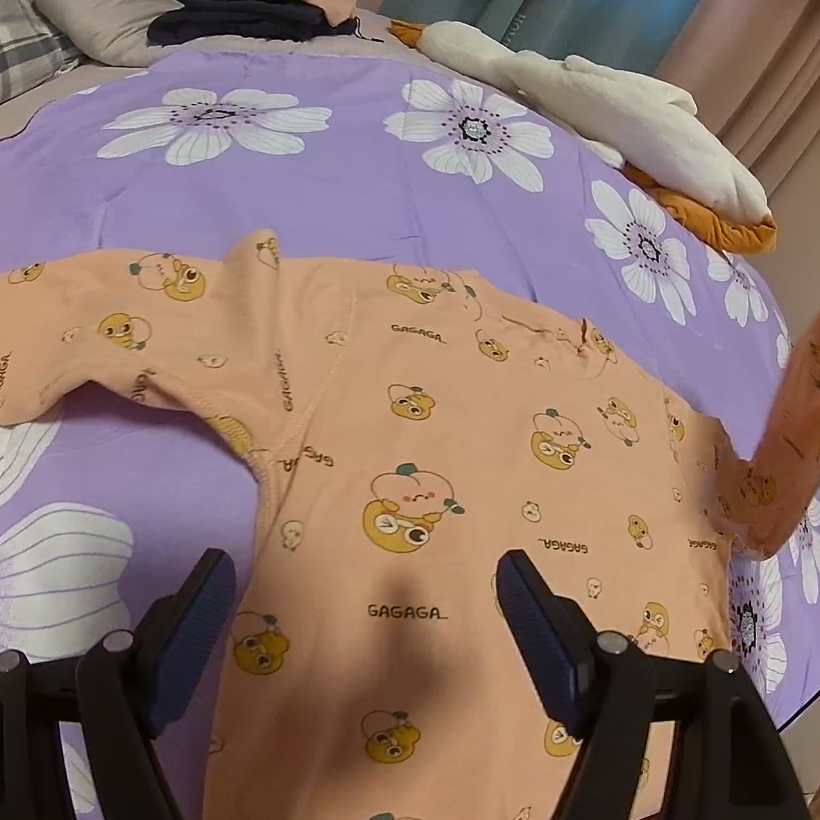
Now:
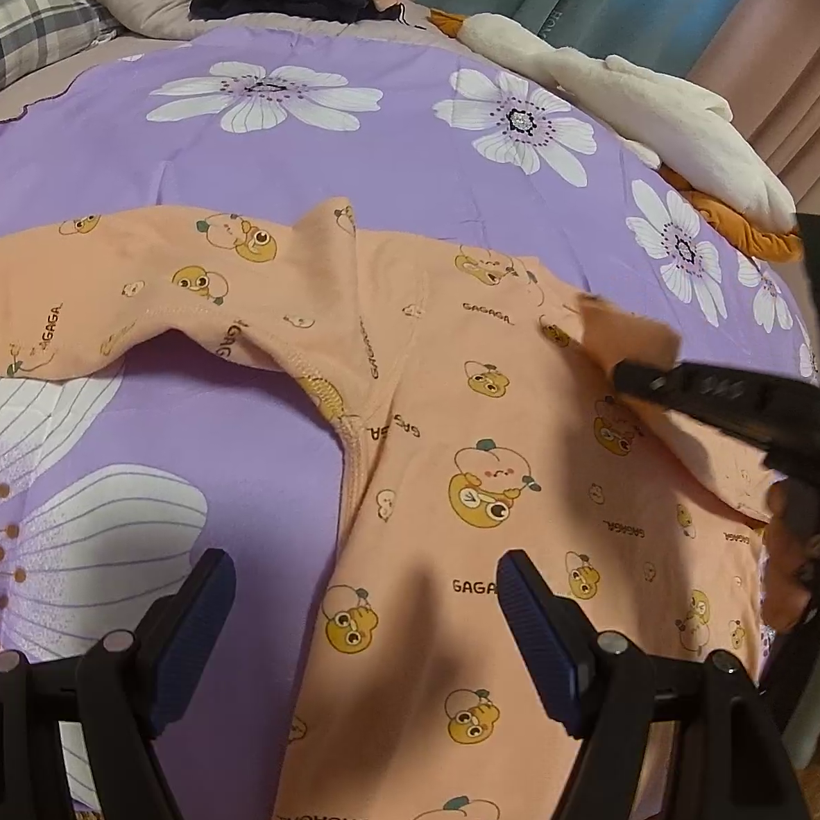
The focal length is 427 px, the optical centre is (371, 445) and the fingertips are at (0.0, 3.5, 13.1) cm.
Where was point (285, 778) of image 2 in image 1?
[209, 788]
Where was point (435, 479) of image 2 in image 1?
[348, 506]
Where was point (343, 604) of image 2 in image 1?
[250, 629]
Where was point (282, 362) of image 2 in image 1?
[189, 405]
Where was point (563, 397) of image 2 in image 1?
[496, 414]
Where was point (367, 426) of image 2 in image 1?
[278, 458]
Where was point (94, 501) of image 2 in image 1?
[39, 535]
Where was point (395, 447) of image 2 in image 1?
[305, 478]
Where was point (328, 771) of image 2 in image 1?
[249, 784]
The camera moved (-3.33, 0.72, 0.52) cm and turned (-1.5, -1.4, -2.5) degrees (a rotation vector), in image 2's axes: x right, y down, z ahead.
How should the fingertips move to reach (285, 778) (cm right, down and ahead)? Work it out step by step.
Match in image 1: (209, 788)
Lens distortion: too large to triangulate
Depth by eye ≈ 11.2 cm
Right of the camera ≈ -3.0 cm
Down from the camera ≈ 11.5 cm
From the fingertips = (right, down, depth) - fingertips = (-3.0, 11.5, 11.2) - (0.0, 3.5, 13.1) = (-3.0, 8.0, -1.9) cm
Between the fingers? no
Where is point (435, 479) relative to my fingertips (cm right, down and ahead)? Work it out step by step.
Match in image 1: (348, 506)
Lens distortion: small
Without the rotation = (348, 506) rotated by (1.5, 1.4, 2.5) degrees = (356, 494)
Shift in x = 356 - 435 = -79 px
Pixels from centre = 356 - 371 = -15 px
Depth = (focal length × move right - pixels from centre × move ahead) / shift = (427 × (-3.33) - (-15) × 0.52) / (-79) = (-1421.91 - (-7.8)) / (-79) = -1414.11 / (-79) = 17.9 cm
Right of the camera = (x - centre x) × depth / focal length = (435 - 371) × 17.9 / 427 = 2.7 cm
Down from the camera = (y - centre y) × depth / focal length = (479 - 445) × 17.9 / 427 = 1.4 cm
From the fingertips = (right, down, depth) - fingertips = (2.7, 1.4, 17.9) - (0.0, 3.5, 13.1) = (2.7, -2.1, 4.8) cm
Between the fingers? no
